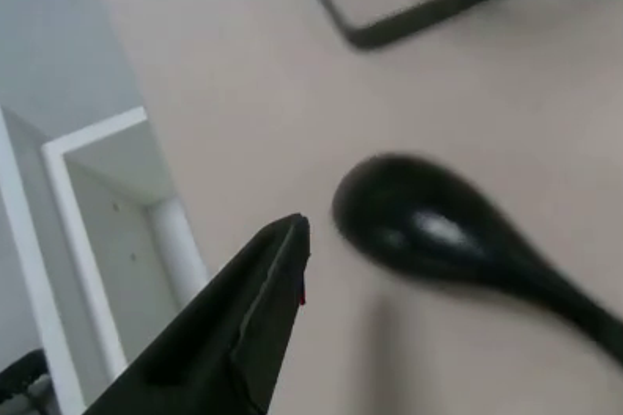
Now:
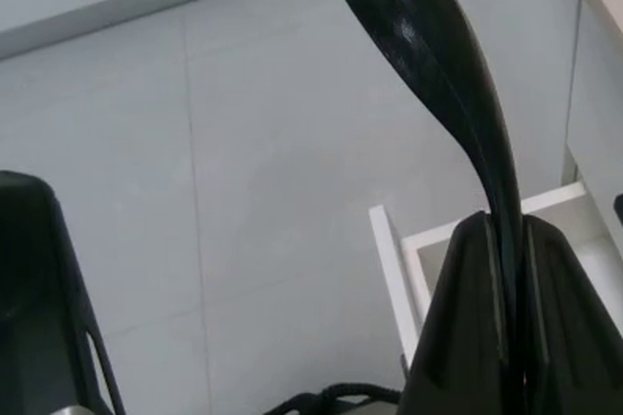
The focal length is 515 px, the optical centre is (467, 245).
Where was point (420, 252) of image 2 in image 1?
[68, 157]
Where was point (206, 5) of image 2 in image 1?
out of view
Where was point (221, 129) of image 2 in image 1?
out of view
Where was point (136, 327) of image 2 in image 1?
out of view
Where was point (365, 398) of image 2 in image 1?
hidden
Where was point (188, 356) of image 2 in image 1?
out of view
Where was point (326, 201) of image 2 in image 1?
hidden
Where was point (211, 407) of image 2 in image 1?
out of view
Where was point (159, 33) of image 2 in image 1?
out of view
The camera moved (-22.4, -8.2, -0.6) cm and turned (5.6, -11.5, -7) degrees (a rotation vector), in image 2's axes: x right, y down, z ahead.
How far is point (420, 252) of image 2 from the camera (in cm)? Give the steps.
In image 1: (68, 157)
Lens distortion: small
With the camera's turn undone = (68, 157) rotated by (-5.6, 11.5, 7) degrees = (225, 180)
Disparity in x = 225 − 420 = -195 px
Pixels from centre = 225 − 467 = -242 px
Depth = (focal length × move right − pixels from centre × move ahead) / disparity = (515 × (-22.4) − (-242) × (-0.6)) / (-195) = (-11536 − 145.2) / (-195) = -11681.2 / (-195) = 59.9 cm
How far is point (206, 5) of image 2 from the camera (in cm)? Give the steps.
In image 1: out of view, so can't triangulate
Depth ≈ 158.3 cm
